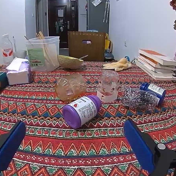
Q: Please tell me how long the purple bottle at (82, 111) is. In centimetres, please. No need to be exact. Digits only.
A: 11
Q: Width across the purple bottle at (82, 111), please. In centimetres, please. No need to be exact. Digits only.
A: 6
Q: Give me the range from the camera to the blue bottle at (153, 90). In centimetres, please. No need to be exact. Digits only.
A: 35
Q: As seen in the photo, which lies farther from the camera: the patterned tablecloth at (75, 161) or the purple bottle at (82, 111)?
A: purple bottle
